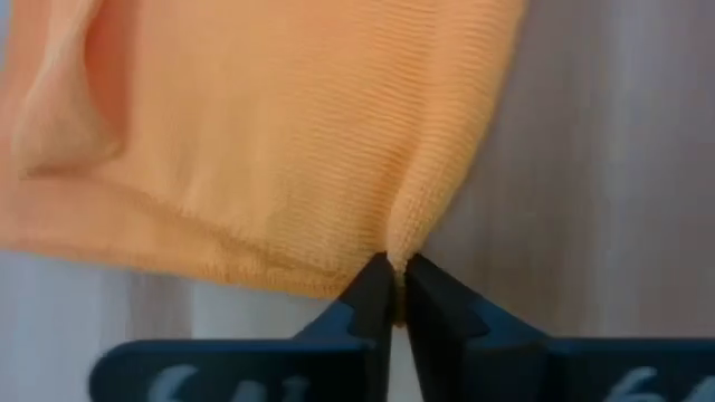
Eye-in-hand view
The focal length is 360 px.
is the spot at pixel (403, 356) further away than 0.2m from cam no
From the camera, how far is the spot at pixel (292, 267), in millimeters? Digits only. 118
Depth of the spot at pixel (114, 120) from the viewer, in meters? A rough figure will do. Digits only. 0.13
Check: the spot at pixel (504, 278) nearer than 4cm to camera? no
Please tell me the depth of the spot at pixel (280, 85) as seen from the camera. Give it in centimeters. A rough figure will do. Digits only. 12
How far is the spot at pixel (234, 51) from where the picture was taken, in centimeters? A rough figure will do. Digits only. 12
